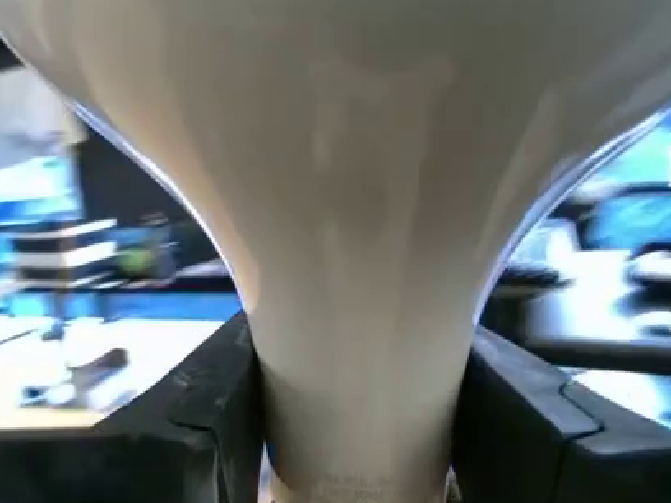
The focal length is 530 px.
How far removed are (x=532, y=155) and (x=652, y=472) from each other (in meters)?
0.037

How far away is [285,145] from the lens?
64 millimetres

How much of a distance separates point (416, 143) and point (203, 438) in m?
0.042

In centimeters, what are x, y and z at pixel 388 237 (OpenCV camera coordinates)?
(0.7, -0.2, 7.1)

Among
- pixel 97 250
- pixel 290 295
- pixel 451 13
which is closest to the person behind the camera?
pixel 451 13

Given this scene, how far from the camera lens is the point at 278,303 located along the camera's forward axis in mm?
78

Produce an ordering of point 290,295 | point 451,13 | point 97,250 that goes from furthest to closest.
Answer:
point 97,250, point 290,295, point 451,13

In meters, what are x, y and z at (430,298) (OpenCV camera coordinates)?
(0.013, 0.007, 0.077)

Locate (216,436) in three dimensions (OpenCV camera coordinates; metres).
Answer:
(-0.014, 0.022, 0.063)

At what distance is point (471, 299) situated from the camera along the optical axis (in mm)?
80

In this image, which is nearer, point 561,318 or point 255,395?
point 255,395

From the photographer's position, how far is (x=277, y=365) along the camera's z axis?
0.084m

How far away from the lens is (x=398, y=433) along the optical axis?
85 mm

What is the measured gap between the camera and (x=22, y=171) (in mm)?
2973

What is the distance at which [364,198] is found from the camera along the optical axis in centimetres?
6.8

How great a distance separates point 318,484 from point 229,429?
1.10 inches

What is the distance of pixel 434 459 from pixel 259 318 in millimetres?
39

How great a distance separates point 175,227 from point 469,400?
202.9 cm

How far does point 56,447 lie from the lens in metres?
0.036

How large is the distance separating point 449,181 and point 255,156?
0.96 inches

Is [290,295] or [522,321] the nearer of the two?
[290,295]

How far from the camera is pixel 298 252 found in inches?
2.87

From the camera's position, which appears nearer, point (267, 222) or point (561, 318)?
point (267, 222)
